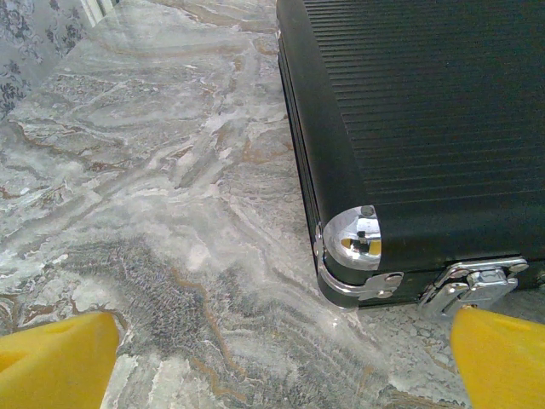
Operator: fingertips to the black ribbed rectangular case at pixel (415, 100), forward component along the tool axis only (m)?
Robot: 0.076 m
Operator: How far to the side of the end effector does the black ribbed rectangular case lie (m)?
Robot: 0.056 m right
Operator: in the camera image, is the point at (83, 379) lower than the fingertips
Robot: yes
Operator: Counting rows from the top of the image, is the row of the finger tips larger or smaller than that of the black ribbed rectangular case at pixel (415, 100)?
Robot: larger
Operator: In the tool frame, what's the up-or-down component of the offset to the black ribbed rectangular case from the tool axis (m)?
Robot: 0.051 m up
